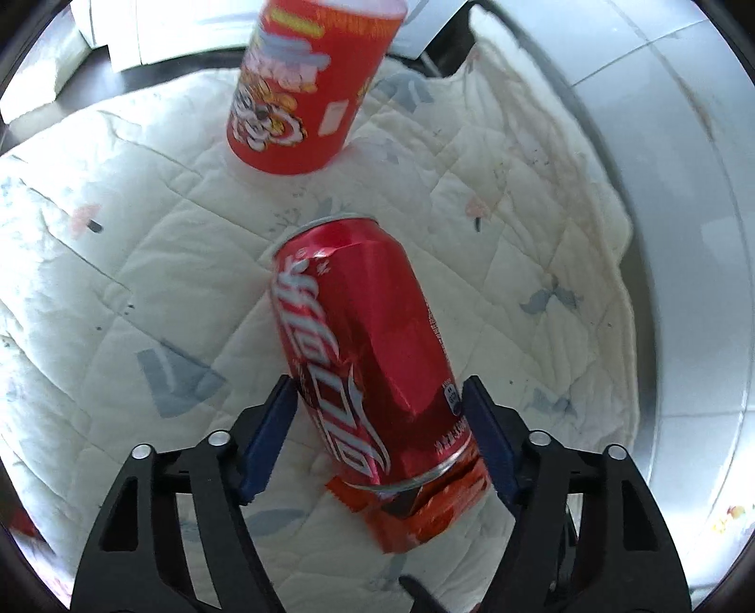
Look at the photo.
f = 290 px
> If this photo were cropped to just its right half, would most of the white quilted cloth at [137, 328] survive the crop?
no
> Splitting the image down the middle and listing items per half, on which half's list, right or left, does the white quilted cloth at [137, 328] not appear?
right
